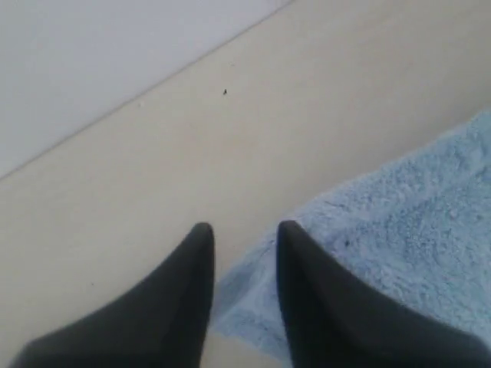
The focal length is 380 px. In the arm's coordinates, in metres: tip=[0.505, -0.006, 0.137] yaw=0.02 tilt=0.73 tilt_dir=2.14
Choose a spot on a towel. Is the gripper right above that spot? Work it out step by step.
Towel: pixel (400, 231)
Where the gripper would land: (343, 266)
Error right in the image ≈ 0.037 m
Error up in the image ≈ 0.022 m
Image right, in the arm's axes = (cos(yaw), sin(yaw)) = (cos(0.02), sin(0.02)) = (1.000, 0.020)
Image up, in the arm's axes = (-sin(yaw), cos(yaw)) = (-0.020, 1.000)
Move = error right · image right + error up · image up = 0.037 · (1.000, 0.020) + 0.022 · (-0.020, 1.000) = (0.037, 0.023) m
Target = tip + move = (0.505, -0.006) + (0.037, 0.023) = (0.542, 0.017) m
Distance to move = √(0.037² + 0.023²) = 0.044 m
Lined up (within 0.02 m)? 0.044 ≥ 0.02, so no
